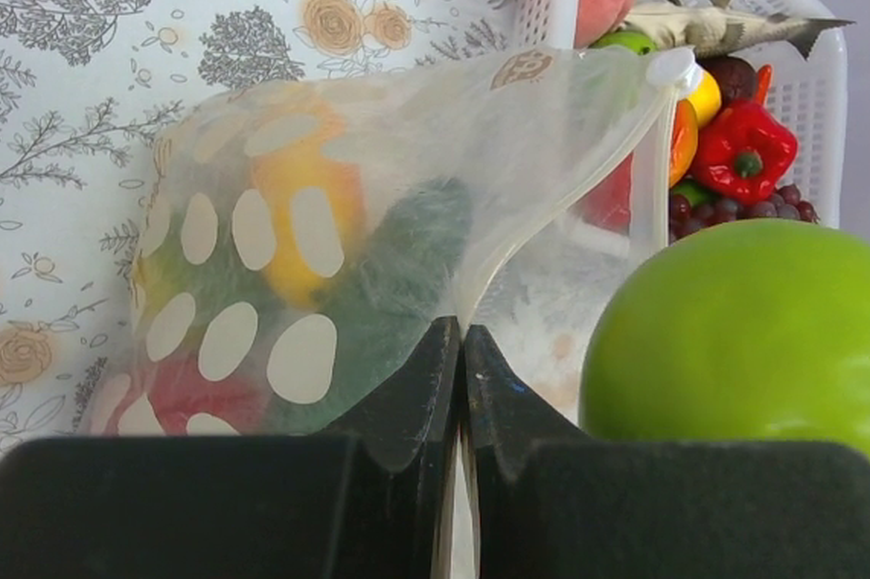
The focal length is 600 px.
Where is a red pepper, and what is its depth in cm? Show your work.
Pixel: (747, 151)
Edges: (717, 191), (769, 114)
Span in pixels = sqrt((769 - 717)^2 + (191 - 114)^2) = 93 px
True span: about 6.8 cm
Distance from the camera = focal length * true span / span in pixels = 600 * 6.8 / 93 = 43.9 cm
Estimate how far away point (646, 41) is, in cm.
43.9
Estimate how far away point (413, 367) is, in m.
0.108
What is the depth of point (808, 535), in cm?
3.0
